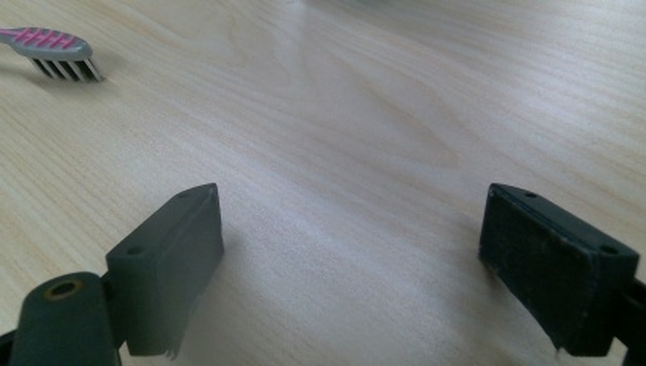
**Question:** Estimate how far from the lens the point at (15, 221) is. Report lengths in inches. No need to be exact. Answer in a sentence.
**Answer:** The estimated depth of the point at (15, 221) from the camera is 4 inches.

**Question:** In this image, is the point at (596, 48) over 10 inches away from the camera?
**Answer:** Nope

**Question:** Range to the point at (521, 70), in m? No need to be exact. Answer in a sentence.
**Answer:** The point at (521, 70) has a depth from the camera of 0.14 meters.

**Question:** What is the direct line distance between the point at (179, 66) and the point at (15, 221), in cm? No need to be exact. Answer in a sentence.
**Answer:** The distance separating the point at (179, 66) and the point at (15, 221) is roughly 8 centimeters.

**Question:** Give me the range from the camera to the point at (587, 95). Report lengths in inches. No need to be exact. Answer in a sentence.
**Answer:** Measured from the camera, the point at (587, 95) is 5 inches away.

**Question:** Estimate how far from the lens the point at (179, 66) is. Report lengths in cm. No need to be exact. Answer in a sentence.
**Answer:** From where the picture was taken, the point at (179, 66) is about 14 centimeters away.

